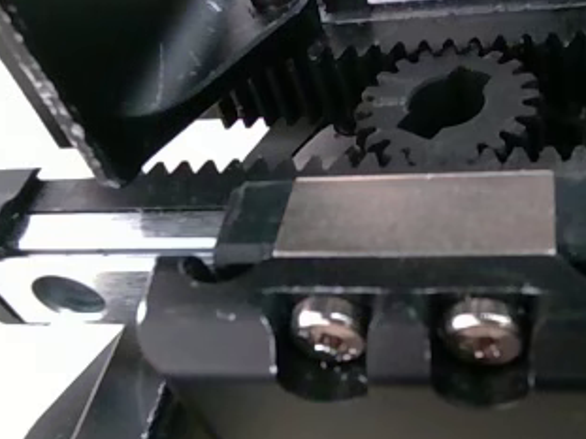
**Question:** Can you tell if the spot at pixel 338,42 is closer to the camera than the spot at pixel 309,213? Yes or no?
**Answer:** no

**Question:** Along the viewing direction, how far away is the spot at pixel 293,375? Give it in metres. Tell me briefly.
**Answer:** It's about 0.051 m away.

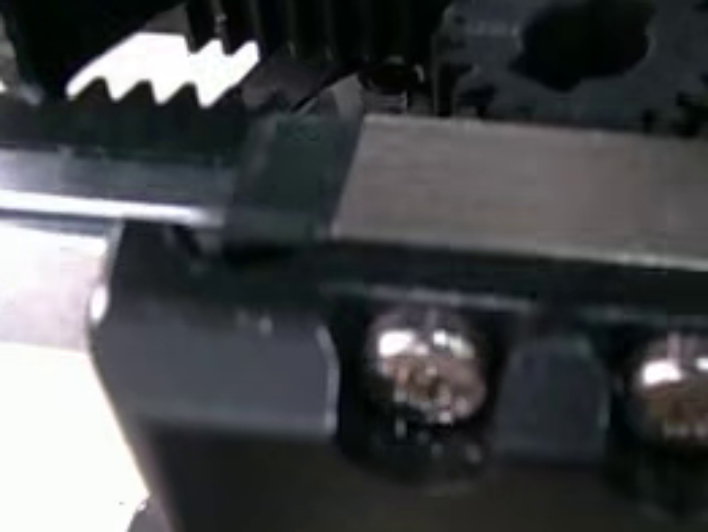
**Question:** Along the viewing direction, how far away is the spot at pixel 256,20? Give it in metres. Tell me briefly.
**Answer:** It's about 0.070 m away.

